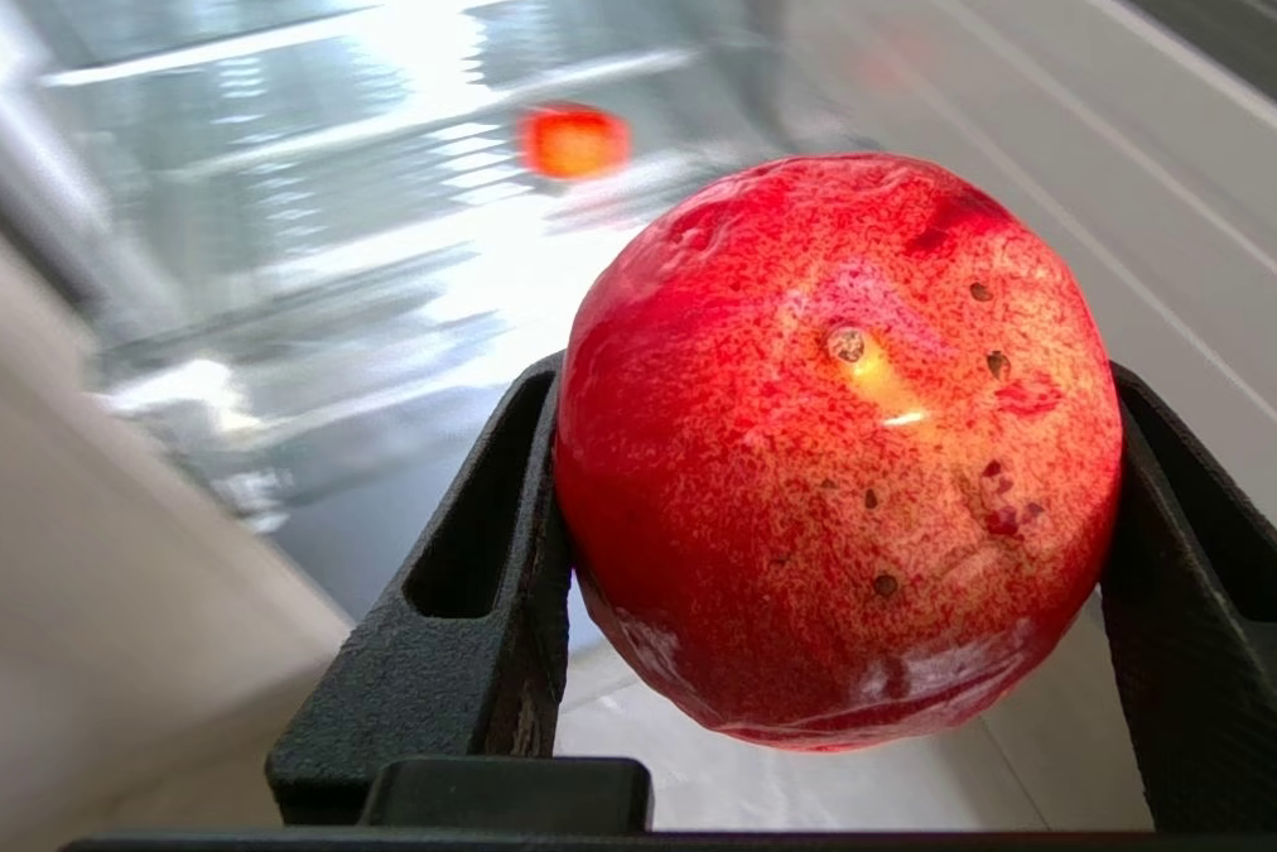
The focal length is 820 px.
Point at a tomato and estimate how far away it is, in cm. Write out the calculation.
Position in the image: (572, 142)
Edge pixels: (516, 143), (631, 143)
Size in the image = 631 - 516 = 115 px
Real size ≈ 10.1 cm
Distance = focal length × real size / size in the image = 820 × 10.1 / 115 = 72.0 cm
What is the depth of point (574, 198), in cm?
73.6
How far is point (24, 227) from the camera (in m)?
0.550
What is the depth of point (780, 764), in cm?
121.2
